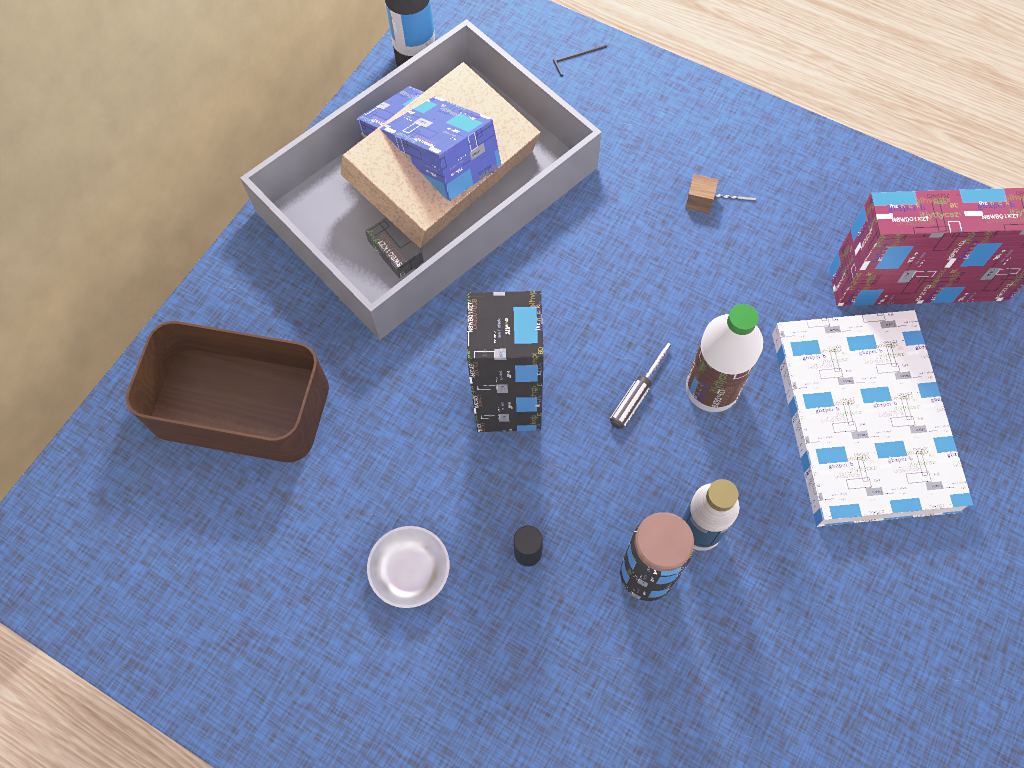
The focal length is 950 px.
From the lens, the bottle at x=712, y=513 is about 973 millimeters away.
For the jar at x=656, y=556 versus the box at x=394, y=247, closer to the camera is the jar.
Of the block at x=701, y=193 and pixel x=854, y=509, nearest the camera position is pixel x=854, y=509.
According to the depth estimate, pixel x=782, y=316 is 1191 millimeters from the camera.
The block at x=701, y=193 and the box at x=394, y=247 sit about 400 millimeters from each other.
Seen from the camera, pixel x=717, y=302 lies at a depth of 1201 millimeters.
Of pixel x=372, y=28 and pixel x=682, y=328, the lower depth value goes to pixel x=682, y=328.
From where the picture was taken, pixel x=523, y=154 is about 1269 millimeters away.
